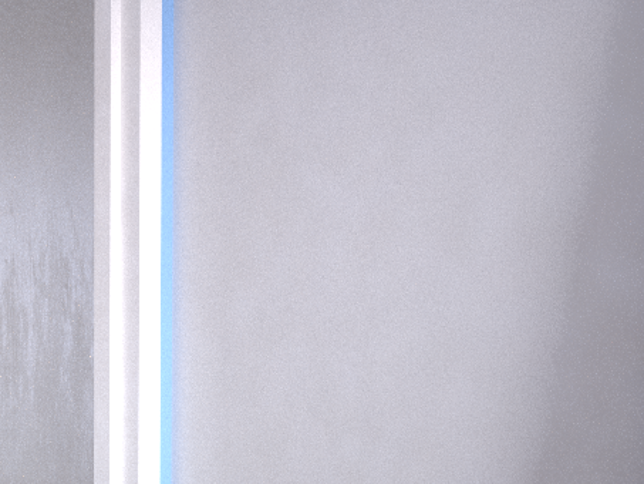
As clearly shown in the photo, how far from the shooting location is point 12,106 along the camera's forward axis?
298 centimetres

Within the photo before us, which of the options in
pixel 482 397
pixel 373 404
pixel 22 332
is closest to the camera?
pixel 482 397

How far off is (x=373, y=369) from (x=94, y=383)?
744mm

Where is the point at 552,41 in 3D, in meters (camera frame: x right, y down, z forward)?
(0.35, -0.30, 2.01)

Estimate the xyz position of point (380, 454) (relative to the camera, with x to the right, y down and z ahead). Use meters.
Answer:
(0.10, 0.38, 2.24)

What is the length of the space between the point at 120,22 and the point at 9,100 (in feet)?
1.39

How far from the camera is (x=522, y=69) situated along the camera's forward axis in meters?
2.05

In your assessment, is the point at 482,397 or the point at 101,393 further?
the point at 101,393

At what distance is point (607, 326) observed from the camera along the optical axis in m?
1.90

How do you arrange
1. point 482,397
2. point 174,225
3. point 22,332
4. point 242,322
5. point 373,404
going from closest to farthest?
point 482,397, point 373,404, point 242,322, point 174,225, point 22,332

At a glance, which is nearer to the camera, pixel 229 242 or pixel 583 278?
pixel 583 278

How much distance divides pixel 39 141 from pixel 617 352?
1538 millimetres

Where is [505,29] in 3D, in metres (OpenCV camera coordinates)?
(0.29, -0.34, 2.08)

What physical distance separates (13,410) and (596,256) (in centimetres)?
158

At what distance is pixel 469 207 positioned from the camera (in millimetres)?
2114

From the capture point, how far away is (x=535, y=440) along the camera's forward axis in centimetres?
199

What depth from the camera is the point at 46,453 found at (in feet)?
9.33

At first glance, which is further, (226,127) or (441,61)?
(226,127)

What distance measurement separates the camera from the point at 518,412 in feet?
6.62

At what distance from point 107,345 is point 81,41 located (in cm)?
67

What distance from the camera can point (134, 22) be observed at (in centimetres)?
269

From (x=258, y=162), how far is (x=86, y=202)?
0.47 m

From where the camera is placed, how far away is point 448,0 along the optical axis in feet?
7.13
